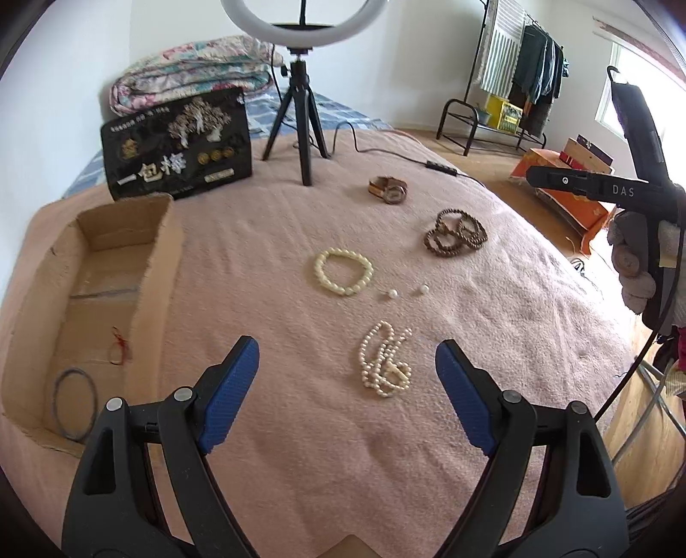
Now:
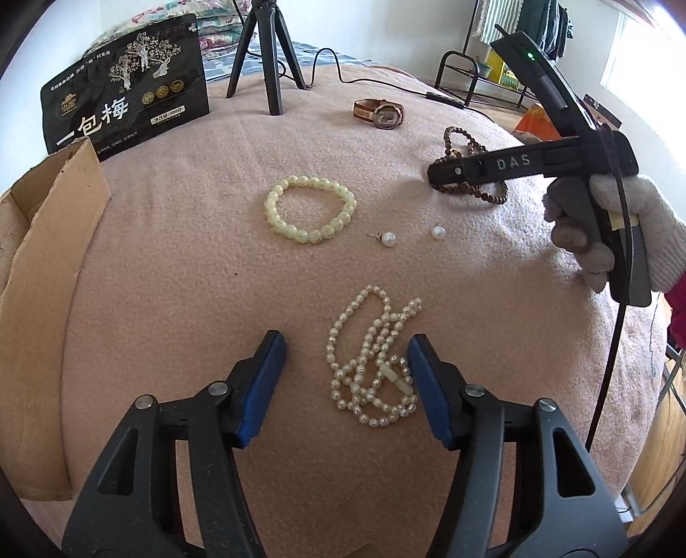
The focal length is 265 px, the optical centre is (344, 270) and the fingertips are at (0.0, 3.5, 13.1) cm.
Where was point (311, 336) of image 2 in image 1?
[350, 347]
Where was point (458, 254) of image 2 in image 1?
[436, 303]
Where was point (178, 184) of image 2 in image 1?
[245, 243]
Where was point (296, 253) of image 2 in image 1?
[337, 301]
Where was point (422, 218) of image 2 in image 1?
[414, 279]
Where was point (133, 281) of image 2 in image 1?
[227, 312]
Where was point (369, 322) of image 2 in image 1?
[382, 341]
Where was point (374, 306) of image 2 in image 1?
[384, 332]
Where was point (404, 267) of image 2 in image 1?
[402, 310]
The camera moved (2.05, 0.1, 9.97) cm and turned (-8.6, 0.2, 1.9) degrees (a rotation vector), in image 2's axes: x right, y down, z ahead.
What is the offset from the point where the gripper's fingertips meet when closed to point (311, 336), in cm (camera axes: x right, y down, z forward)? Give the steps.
Same point in image 1: (350, 347)
Lens distortion: small
Without the rotation = (350, 347) rotated by (8.6, -0.2, -1.9) degrees = (351, 305)
Parallax in x = 351 - 311 = 40 px
Pixels from centre = 351 - 344 = 7 px
Depth = (focal length * move right - pixels from centre * move ahead) / parallax = (265 * 2.05 - 7 * 9.97) / 40 = (543.25 - 69.79) / 40 = 473.46 / 40 = 11.8 cm
Right of the camera = (x - centre x) * depth / focal length = (311 - 344) * 11.8 / 265 = -1.5 cm
Down from the camera = (y - centre y) * depth / focal length = (336 - 270) * 11.8 / 265 = 2.9 cm
From the fingertips = (right, down, depth) - fingertips = (-1.5, 2.9, 11.8) - (0.0, 3.5, 13.1) = (-1.5, -0.6, -1.3) cm
Is that point where the fingertips would close? yes
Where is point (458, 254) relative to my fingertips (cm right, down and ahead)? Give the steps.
Same point in image 1: (436, 303)
Lens distortion: small
Without the rotation = (436, 303) rotated by (8.6, -0.2, -1.9) degrees = (435, 260)
Parallax in x = 435 - 458 = -23 px
Pixels from centre = 435 - 344 = 91 px
Depth = (focal length * move right - pixels from centre * move ahead) / parallax = (265 * 2.05 - 91 * 9.97) / (-23) = (543.25 - 907.27) / (-23) = -364.02 / (-23) = 15.8 cm
Right of the camera: about 7.2 cm
Down from the camera: about -1.0 cm
From the fingertips = (right, down, depth) - fingertips = (7.2, -1.0, 15.8) - (0.0, 3.5, 13.1) = (7.2, -4.5, 2.7) cm
Is that point where the fingertips would close? no
